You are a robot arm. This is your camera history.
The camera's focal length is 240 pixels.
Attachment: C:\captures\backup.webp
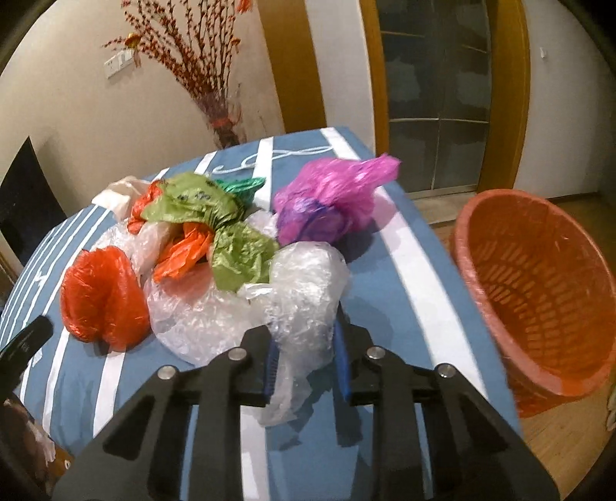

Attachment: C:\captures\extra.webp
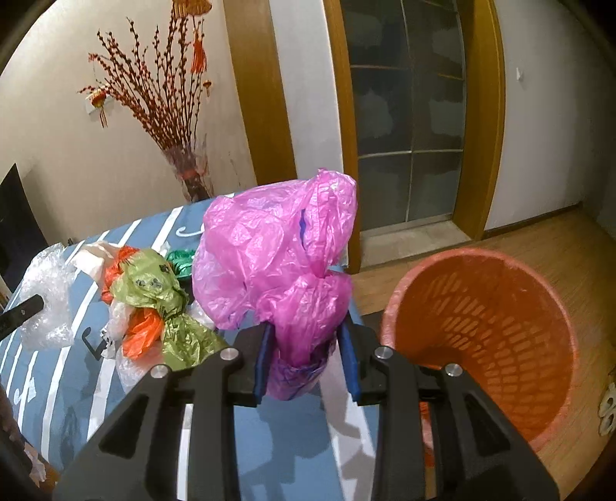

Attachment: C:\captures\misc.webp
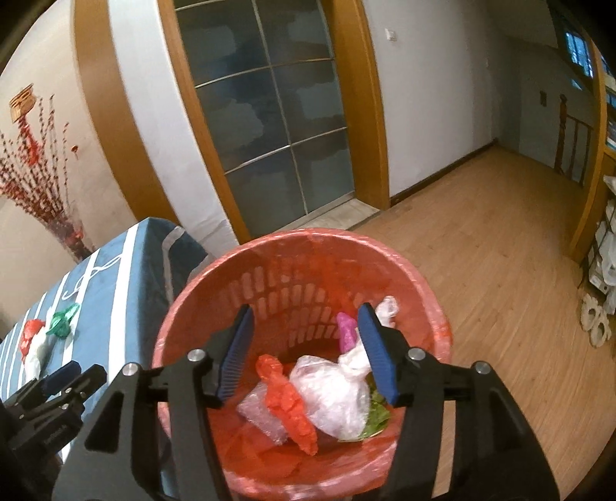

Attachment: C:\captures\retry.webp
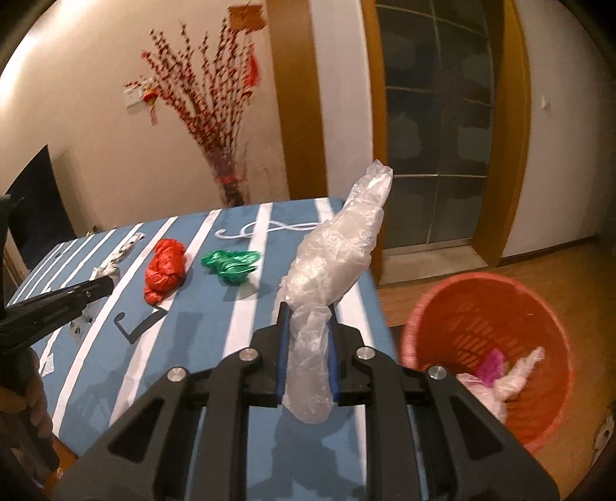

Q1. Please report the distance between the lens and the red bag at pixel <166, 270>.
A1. 12 in.

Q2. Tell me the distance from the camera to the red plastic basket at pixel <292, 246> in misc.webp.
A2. 12 in.

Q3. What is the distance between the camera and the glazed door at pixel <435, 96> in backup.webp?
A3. 39 in.

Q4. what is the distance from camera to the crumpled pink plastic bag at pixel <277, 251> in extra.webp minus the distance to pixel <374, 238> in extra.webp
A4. -56 in.

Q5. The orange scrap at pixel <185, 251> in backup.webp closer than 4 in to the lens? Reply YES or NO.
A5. NO.

